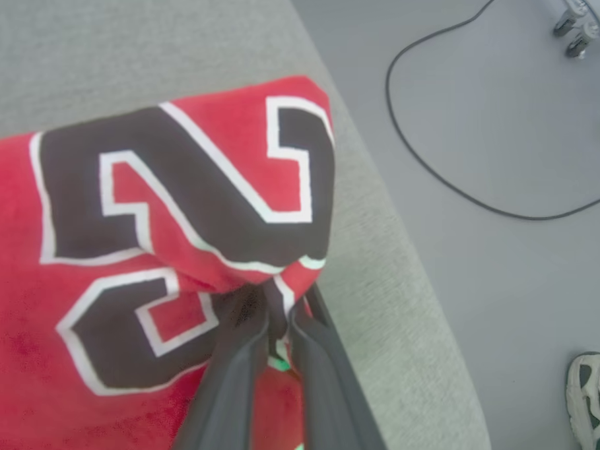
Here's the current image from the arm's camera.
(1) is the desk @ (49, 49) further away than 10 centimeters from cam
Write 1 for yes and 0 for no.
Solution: 1
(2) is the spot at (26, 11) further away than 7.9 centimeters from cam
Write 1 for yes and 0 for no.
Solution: 1
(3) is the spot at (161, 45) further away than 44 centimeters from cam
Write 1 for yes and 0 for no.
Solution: 0
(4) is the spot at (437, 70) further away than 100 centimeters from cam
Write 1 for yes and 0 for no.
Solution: 0
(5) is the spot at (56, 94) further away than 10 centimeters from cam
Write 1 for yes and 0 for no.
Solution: 1
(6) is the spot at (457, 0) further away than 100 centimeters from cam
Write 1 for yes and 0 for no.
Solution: 0
